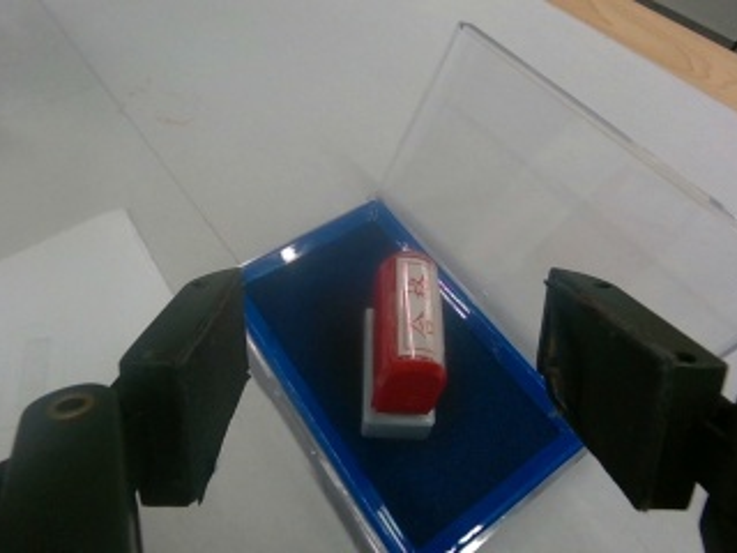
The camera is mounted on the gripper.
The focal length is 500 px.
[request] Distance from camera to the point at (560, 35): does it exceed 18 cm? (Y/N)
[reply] Y.
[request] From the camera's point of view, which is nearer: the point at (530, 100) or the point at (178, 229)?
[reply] The point at (530, 100).
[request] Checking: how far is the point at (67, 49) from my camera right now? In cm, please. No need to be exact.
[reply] 31 cm.
